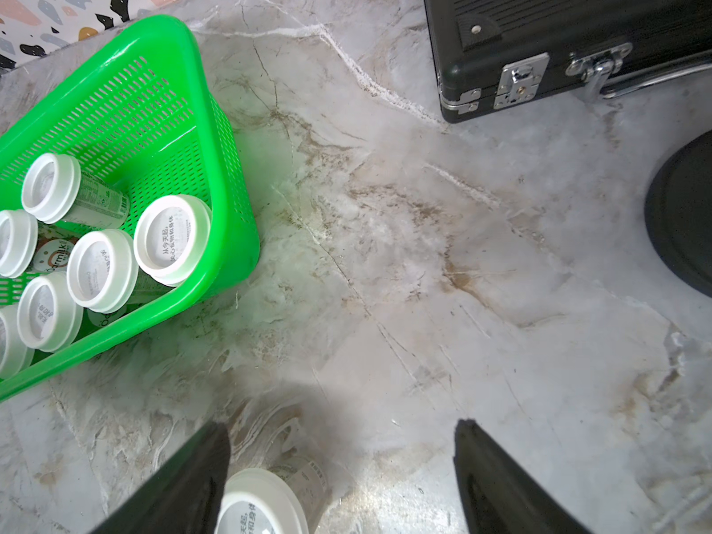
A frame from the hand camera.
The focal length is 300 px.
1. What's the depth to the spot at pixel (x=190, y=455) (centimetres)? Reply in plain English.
Its depth is about 7.5 centimetres.
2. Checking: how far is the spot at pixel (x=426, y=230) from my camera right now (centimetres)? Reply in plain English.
That's 25.8 centimetres.
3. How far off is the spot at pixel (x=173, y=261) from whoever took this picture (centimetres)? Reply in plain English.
About 23.9 centimetres.
